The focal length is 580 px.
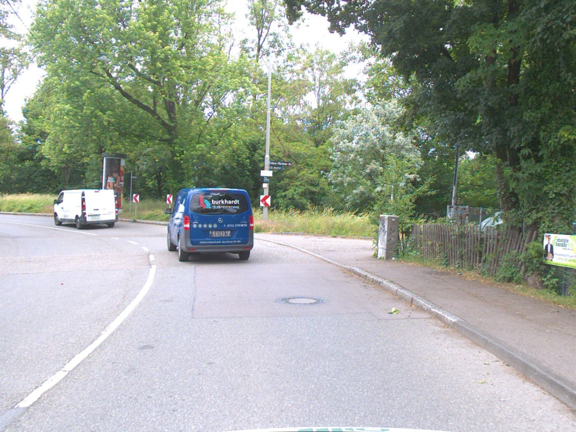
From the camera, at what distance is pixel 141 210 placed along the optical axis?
128 ft

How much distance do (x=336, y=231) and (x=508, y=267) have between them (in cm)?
1562

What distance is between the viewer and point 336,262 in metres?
14.7

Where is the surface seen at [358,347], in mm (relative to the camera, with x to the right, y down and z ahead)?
(744, 1327, 6120)

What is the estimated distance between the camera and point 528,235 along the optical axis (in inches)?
411

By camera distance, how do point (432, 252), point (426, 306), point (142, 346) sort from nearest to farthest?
point (142, 346) < point (426, 306) < point (432, 252)

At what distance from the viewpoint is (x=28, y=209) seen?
1782 inches

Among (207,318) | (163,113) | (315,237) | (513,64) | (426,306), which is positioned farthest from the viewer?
(163,113)

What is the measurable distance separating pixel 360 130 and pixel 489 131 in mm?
18871

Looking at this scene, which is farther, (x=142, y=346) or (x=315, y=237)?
(x=315, y=237)

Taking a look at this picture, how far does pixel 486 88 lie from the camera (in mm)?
10332

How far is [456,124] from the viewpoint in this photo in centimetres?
1143

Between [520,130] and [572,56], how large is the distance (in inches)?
57.7

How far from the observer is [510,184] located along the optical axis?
39.3ft

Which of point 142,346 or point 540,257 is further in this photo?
point 540,257

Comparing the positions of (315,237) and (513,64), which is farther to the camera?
(315,237)

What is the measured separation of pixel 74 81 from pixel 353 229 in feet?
62.7

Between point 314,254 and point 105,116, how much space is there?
67.4ft

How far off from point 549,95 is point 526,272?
9.73ft

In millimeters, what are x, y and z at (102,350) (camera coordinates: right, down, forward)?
(-1911, 1320, 6102)

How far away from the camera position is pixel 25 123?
212 feet

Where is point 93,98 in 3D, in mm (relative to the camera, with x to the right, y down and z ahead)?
(-11845, -6859, 36055)

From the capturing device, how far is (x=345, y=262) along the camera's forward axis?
1413 centimetres
